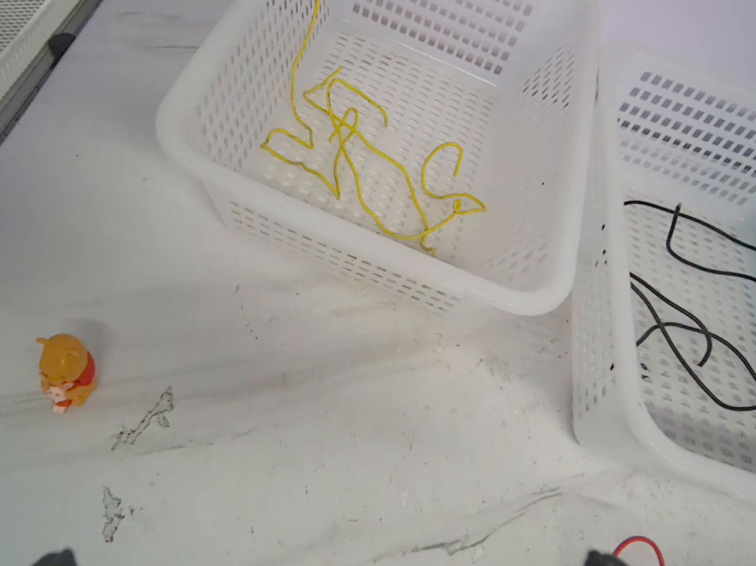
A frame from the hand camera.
Were the small orange toy near (69, 368) exchanged with an item placed at the very middle of the picture, in which direction, left or right, would the item be carried?
[A] left
[B] right

A

Should a centred tool travel away from or towards the left side of the frame to grab the small orange toy near (69, 368)?
[A] towards
[B] away from

A

